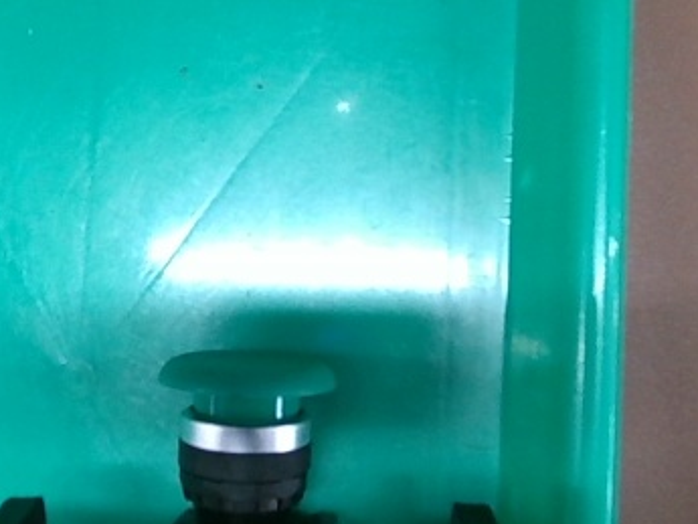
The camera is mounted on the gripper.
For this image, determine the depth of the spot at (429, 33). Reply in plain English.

The spot at (429, 33) has a depth from the camera of 0.200 meters.

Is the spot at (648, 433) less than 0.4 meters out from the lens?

yes

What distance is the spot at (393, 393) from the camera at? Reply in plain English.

The photo places the spot at (393, 393) at a depth of 0.194 meters.

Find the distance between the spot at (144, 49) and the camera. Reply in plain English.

In this image, the depth of the spot at (144, 49) is roughly 0.199 meters.

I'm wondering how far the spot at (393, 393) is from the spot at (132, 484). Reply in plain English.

In the real scene, the spot at (132, 484) and the spot at (393, 393) are separated by 0.069 meters, point to point.

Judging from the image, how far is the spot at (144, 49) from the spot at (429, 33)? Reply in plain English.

From the spot at (144, 49) to the spot at (429, 33) it is 0.074 meters.

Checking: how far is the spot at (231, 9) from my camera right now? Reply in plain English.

The distance between the lens and the spot at (231, 9) is 0.200 meters.

